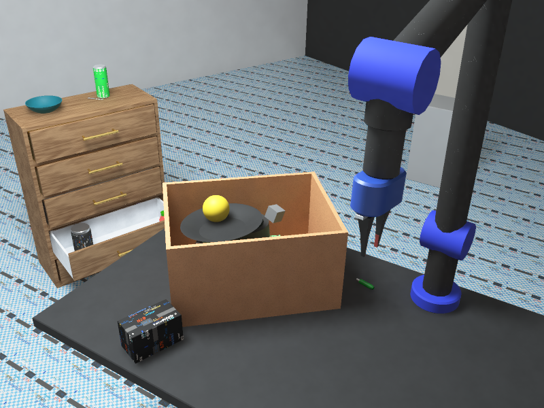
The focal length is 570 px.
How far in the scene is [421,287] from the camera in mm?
1393

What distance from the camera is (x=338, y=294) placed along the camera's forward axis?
135.1cm

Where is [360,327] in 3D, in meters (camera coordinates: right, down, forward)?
(0.205, 0.287, 1.319)

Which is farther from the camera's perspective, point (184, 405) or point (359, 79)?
point (184, 405)

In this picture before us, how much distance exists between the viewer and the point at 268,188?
1505 mm

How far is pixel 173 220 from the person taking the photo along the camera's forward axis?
1.498m

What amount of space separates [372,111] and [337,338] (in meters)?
0.652

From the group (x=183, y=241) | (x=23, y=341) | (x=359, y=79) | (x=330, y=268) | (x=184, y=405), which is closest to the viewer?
(x=359, y=79)

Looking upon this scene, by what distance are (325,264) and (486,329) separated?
408 millimetres

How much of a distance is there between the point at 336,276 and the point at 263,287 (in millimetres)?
174

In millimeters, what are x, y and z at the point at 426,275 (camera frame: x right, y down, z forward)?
(372, 173, 1370)

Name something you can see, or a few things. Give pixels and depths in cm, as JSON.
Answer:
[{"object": "block", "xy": [275, 213], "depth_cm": 140.5}, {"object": "plate", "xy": [224, 229], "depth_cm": 137.6}, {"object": "box", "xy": [150, 330], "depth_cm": 119.8}, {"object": "ball", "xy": [215, 208], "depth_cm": 137.4}]

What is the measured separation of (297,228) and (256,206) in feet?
0.470

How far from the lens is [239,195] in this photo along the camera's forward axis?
1.498 meters

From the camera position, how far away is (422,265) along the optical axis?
2686 mm

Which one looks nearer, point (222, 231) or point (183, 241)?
point (222, 231)

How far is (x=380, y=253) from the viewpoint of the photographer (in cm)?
276.7

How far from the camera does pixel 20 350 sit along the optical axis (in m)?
2.169
